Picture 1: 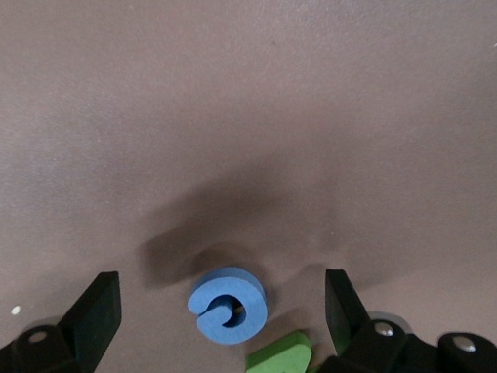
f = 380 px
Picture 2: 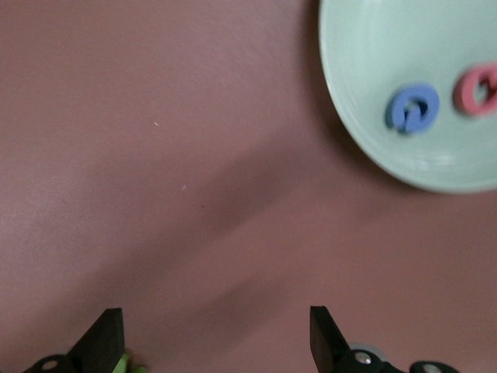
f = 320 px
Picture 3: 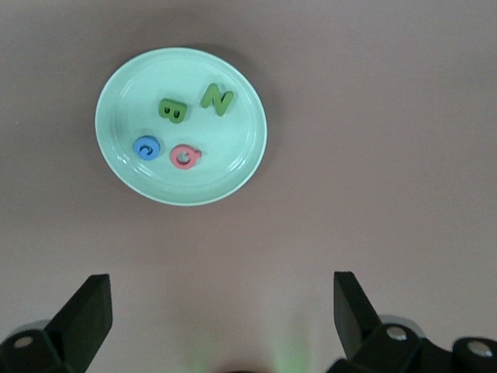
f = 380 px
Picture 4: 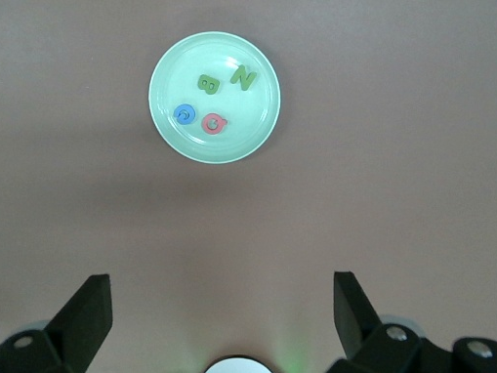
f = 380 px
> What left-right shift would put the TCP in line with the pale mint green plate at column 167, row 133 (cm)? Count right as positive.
-10.9
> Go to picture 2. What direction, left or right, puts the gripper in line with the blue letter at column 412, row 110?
right
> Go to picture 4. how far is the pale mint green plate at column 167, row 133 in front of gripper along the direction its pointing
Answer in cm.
42.9
